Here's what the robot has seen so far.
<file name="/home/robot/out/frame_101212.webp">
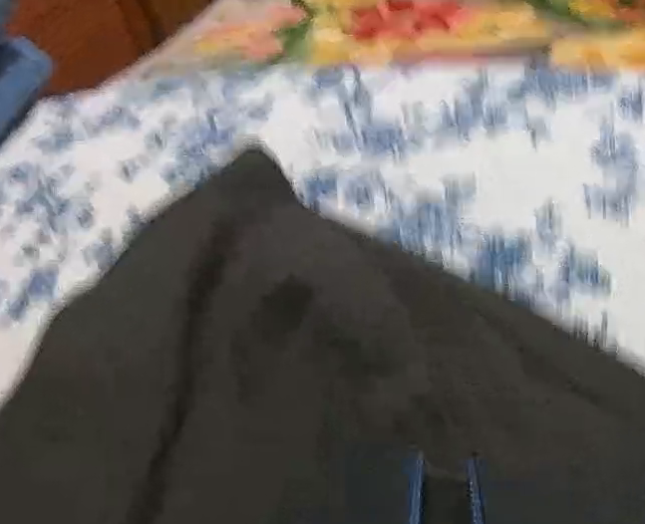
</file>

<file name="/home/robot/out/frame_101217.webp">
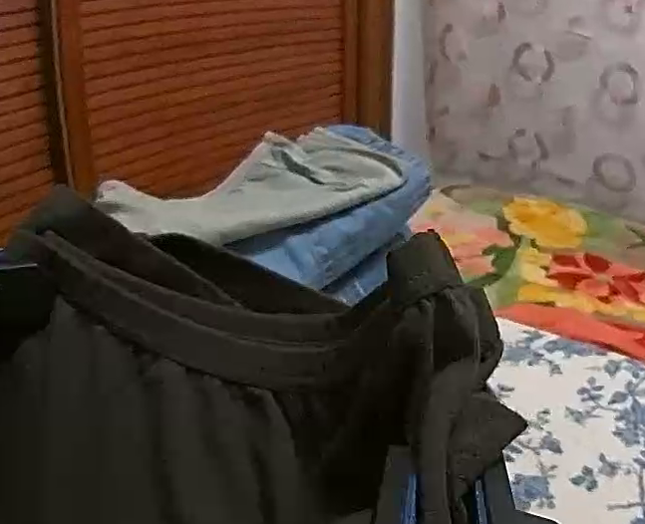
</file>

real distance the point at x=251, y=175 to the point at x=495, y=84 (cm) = 188.6
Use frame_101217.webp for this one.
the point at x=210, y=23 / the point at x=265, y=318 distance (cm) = 99.8
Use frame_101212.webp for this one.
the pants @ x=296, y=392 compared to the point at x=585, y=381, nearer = point at x=585, y=381
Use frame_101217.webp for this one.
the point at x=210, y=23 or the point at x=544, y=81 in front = point at x=210, y=23
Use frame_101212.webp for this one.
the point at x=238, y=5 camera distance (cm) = 127.5
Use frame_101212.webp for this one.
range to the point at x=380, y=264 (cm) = 19.0
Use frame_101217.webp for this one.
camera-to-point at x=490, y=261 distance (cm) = 121.1
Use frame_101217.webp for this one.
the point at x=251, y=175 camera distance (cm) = 50.7
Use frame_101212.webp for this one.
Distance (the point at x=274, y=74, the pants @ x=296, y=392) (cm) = 21.7
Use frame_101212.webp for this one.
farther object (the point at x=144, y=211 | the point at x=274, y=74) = point at x=274, y=74
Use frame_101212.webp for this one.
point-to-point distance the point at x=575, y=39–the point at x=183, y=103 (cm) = 72.2
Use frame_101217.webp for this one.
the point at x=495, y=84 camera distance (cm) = 215.9
